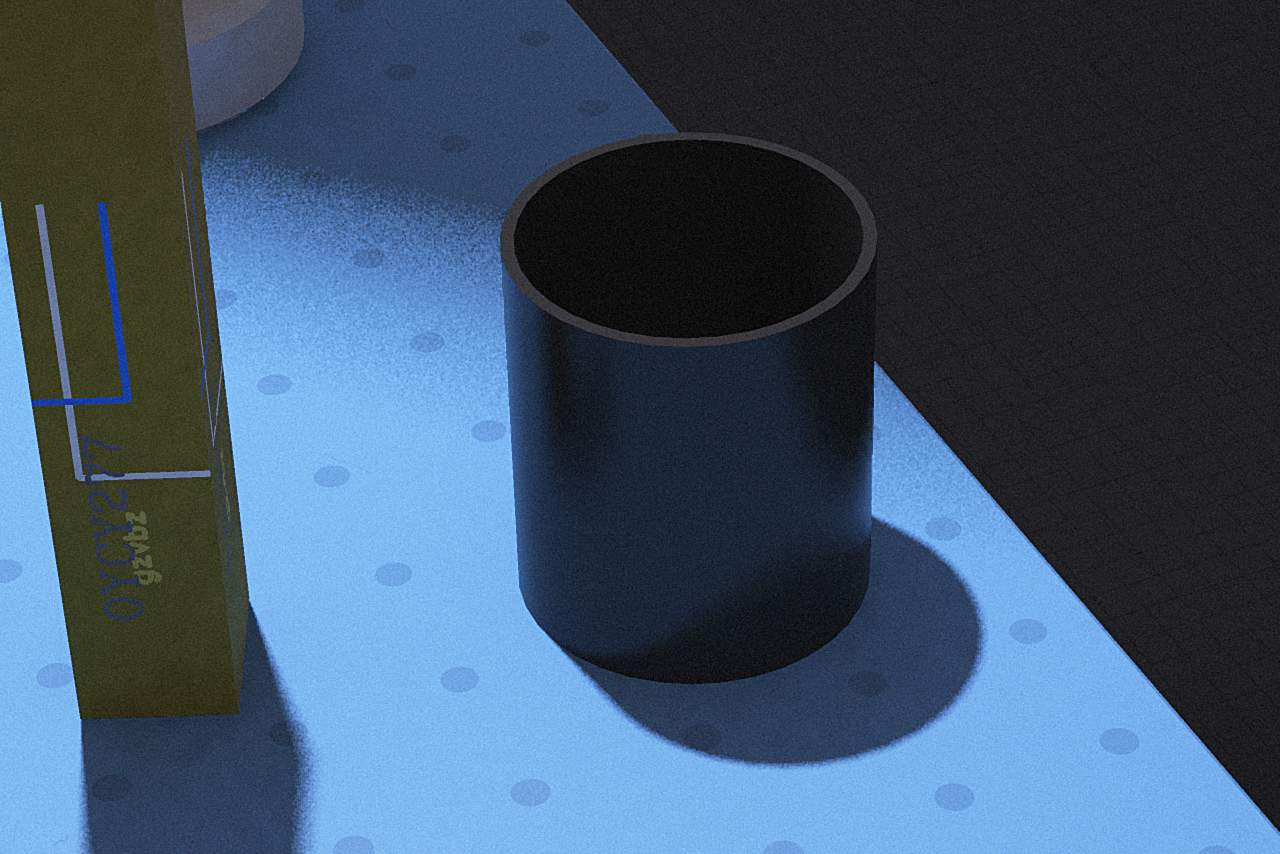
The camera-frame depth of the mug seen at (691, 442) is 78.2 centimeters.
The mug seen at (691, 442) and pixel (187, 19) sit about 27.3 centimeters from each other.
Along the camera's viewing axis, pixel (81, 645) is 80.5 centimeters out.
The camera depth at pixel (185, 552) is 78.9 centimeters.
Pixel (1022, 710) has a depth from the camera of 81.4 centimeters.
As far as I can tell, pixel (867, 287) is 78.9 centimeters from the camera.
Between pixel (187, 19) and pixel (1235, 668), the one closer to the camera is pixel (187, 19).
